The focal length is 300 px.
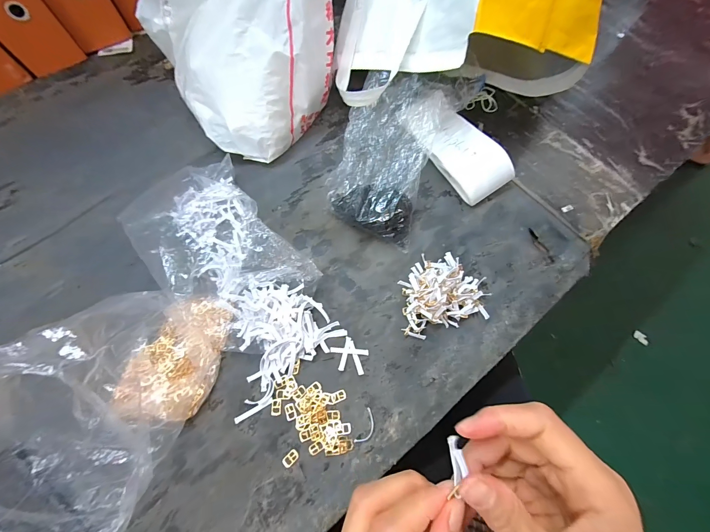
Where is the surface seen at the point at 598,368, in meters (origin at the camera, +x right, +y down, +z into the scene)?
(0.949, 0.402, 1.167)

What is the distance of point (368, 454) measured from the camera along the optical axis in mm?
354

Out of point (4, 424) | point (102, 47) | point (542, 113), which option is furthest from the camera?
point (102, 47)

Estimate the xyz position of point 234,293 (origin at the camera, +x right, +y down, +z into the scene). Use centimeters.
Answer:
(-16.4, 3.7, 40.8)

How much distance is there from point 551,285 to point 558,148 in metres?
0.235

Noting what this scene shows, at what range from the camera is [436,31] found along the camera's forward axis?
40.1 centimetres

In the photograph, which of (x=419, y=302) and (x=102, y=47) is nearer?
(x=419, y=302)

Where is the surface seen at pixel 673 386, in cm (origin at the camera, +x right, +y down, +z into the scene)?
(112.1, 42.4, 105.4)

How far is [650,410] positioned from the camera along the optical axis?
1.098 meters

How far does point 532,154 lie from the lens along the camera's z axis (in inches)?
19.01

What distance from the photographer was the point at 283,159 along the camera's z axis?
51.0 centimetres

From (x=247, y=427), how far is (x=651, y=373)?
4.614 feet

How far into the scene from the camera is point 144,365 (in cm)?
37.7

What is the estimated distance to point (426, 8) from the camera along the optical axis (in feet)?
1.329

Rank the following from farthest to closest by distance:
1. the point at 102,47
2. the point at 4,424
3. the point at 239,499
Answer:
the point at 102,47, the point at 239,499, the point at 4,424

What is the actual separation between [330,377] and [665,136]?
671mm

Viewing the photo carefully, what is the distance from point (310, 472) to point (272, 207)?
0.364 meters

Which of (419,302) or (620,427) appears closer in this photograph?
(419,302)

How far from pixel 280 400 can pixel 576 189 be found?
0.520 metres

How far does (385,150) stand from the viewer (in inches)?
16.63

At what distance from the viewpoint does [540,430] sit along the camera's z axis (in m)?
0.150

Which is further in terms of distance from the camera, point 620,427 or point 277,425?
point 620,427

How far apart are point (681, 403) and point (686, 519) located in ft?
1.440
